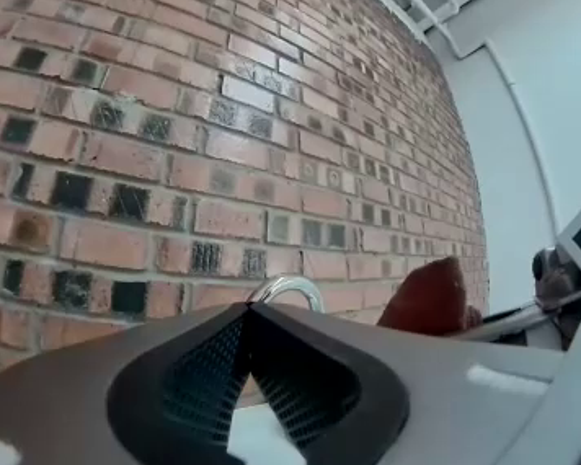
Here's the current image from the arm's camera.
What's the straight distance from the spot at (286, 283) over to the spot at (70, 286)?
About 267mm.
Estimate depth: the spot at (431, 297).
About 182mm.
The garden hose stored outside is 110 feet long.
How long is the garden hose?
110 feet
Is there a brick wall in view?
Yes, there is.
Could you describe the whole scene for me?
A gripper with dark, textured fingers points toward a wall of reddish bricks, some with dark square patches. A shiny curved metal piece shows just beyond the fingertips, with a reddish-brown object and a metallic rod-like part to the right. A pale wall with white pipes is in the upper right.
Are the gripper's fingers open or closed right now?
The gripper looks closed, with its fingertips meeting.
